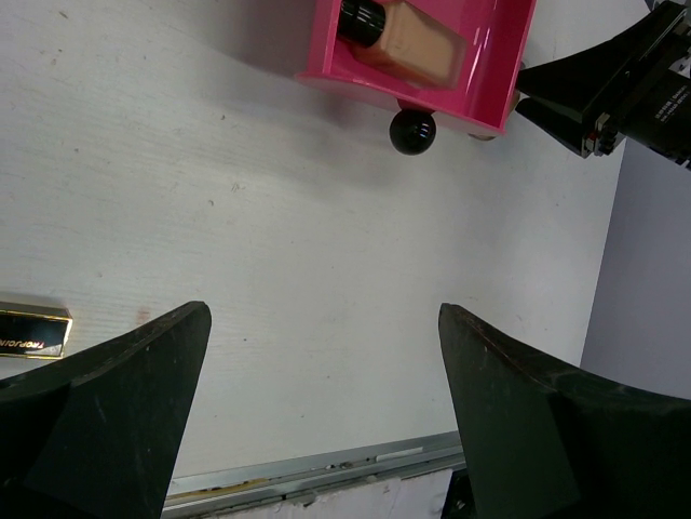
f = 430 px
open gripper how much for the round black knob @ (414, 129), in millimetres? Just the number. 29
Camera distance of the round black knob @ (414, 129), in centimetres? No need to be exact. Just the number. 27
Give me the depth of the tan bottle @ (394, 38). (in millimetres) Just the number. 234
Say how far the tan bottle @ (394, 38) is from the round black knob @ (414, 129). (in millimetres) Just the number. 55
